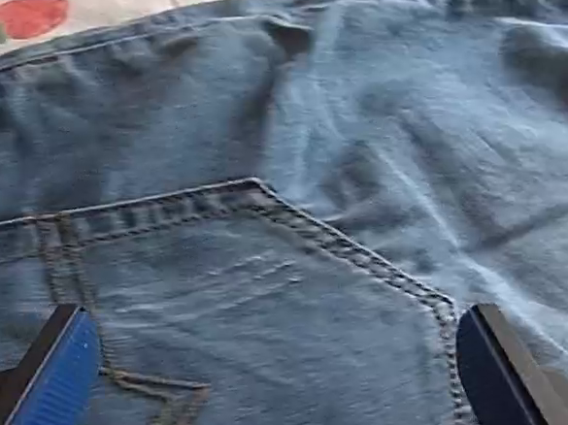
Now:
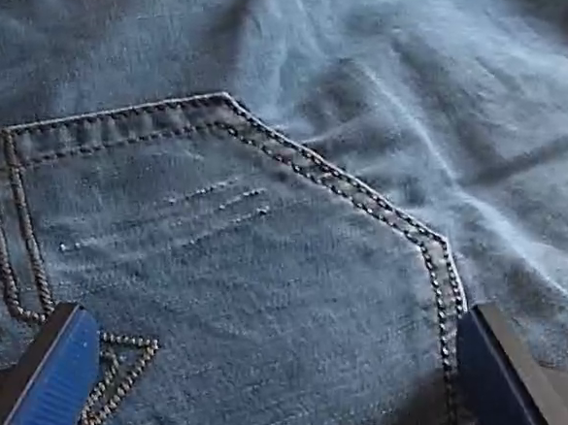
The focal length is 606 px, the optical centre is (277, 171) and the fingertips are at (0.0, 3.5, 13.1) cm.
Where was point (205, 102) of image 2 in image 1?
[238, 187]
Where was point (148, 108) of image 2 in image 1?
[188, 193]
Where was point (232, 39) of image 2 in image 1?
[259, 126]
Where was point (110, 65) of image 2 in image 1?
[151, 152]
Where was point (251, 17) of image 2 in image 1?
[276, 105]
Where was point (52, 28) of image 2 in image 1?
[95, 115]
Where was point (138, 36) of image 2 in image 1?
[175, 124]
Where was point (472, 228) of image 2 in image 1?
[475, 290]
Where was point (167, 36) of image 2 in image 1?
[201, 123]
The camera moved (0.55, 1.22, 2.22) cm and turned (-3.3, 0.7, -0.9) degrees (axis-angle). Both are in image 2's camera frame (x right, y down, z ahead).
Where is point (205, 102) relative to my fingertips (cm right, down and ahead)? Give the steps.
Same point in image 1: (238, 187)
Lens distortion: small
Corrected for the turn = (238, 187) rotated by (3.3, -0.7, 0.9) degrees = (231, 151)
Shift in y = 151 − 102 = 49 px
Pixels from centre = 151 − 171 = -20 px
Depth = (focal length × move down − pixels from centre × move ahead) ÷ shift = (606 × 1.22 − (-20) × 2.22) ÷ 49 = (739.32 − (-44.4)) ÷ 49 = 783.72 ÷ 49 = 16.0 cm
Right of the camera = (x − centre x) × depth ÷ focal length = (205 − 277) × 16.0 ÷ 606 = -1.9 cm
Down from the camera = (y − centre y) × depth ÷ focal length = (102 − 171) × 16.0 ÷ 606 = -1.8 cm
Offset = (right, down, depth) − fingertips = (-1.9, -1.8, 16.0) − (0.0, 3.5, 13.1) = (-1.9, -5.3, 2.9) cm
Between the fingers? no
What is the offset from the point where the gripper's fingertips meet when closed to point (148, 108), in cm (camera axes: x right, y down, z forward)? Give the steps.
Same point in image 1: (188, 193)
Lens distortion: small
Corrected for the turn = (188, 193) rotated by (3.3, -0.7, 0.9) degrees = (180, 157)
Shift in y = 157 − 108 = 49 px
Pixels from centre = 157 − 171 = -14 px
Depth = (focal length × move down − pixels from centre × move ahead) ÷ shift = (606 × 1.22 − (-14) × 2.22) ÷ 49 = (739.32 − (-31.08)) ÷ 49 = 770.4 ÷ 49 = 15.7 cm
Right of the camera = (x − centre x) × depth ÷ focal length = (148 − 277) × 15.7 ÷ 606 = -3.3 cm
Down from the camera = (y − centre y) × depth ÷ focal length = (108 − 171) × 15.7 ÷ 606 = -1.6 cm
Offset = (right, down, depth) − fingertips = (-3.3, -1.6, 15.7) − (0.0, 3.5, 13.1) = (-3.3, -5.1, 2.6) cm
Between the fingers? no
